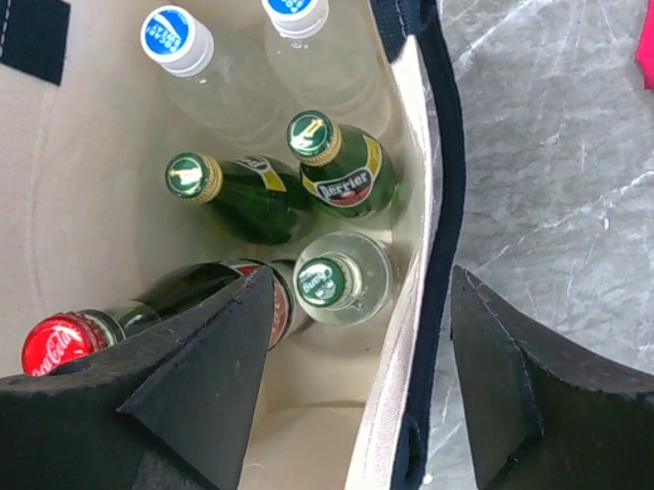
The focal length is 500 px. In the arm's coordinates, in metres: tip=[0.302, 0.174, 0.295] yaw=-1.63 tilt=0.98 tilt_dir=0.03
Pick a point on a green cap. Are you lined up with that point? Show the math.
Green cap: pixel (321, 278)
Spot straight below the gripper: (419, 273)
Offset right in the image ≈ -0.043 m
Offset up in the image ≈ -0.002 m
Image right, in the arm's axes = (cos(yaw), sin(yaw)) = (cos(-1.63), sin(-1.63)) = (-0.059, -0.998)
Image up, in the arm's axes = (-sin(yaw), cos(yaw)) = (0.998, -0.059)
Move = offset right · image right + offset up · image up = -0.043 · (-0.059, -0.998) + (-0.002) · (0.998, -0.059) = (0.001, 0.043) m
New position = tip + move = (0.302, 0.174) + (0.001, 0.043) = (0.303, 0.217) m
Length of the move = √(0.001² + 0.043²) = 0.043 m
Lined up (within 0.02 m)? 0.043 ≥ 0.02, so no
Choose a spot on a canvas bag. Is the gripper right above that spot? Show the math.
Canvas bag: pixel (81, 229)
Spot straight below the gripper: (419, 273)
Offset right in the image ≈ -0.156 m
Offset up in the image ≈ 0.023 m
Image right, in the arm's axes = (cos(yaw), sin(yaw)) = (cos(-1.63), sin(-1.63)) = (-0.059, -0.998)
Image up, in the arm's axes = (-sin(yaw), cos(yaw)) = (0.998, -0.059)
Move = offset right · image right + offset up · image up = -0.156 · (-0.059, -0.998) + 0.023 · (0.998, -0.059) = (0.032, 0.154) m
New position = tip + move = (0.302, 0.174) + (0.032, 0.154) = (0.334, 0.328) m
Length of the move = √(0.032² + 0.154²) = 0.157 m
Lined up (within 0.02 m)? 0.157 ≥ 0.02, so no
